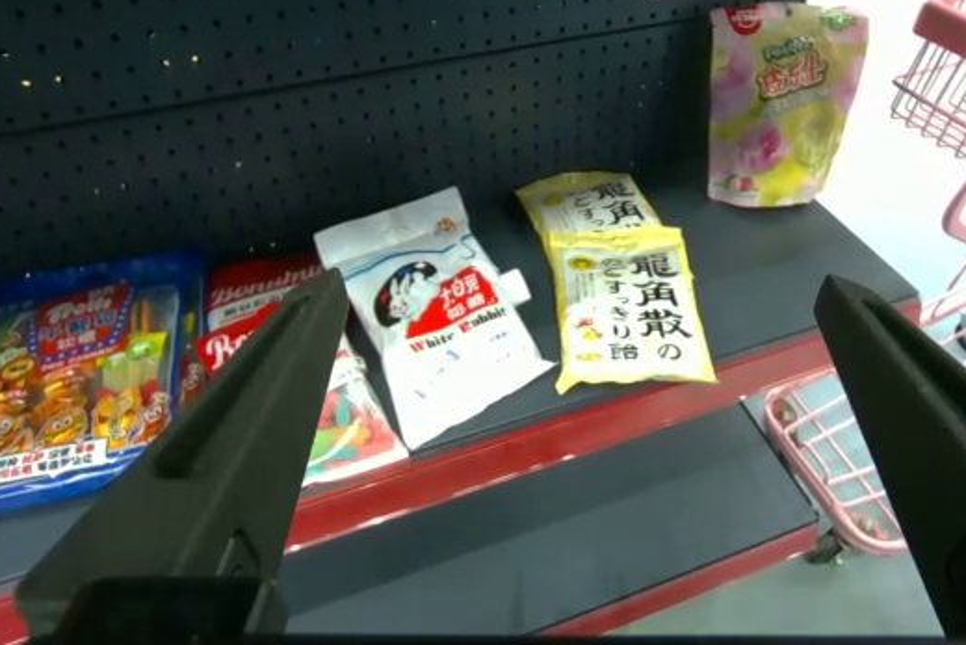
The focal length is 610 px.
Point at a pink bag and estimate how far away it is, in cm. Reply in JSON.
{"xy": [784, 97], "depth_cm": 62.4}
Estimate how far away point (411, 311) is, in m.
0.512
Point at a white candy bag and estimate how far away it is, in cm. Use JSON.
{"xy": [433, 311], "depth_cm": 51.7}
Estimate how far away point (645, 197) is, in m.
0.688
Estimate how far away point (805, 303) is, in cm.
58.7
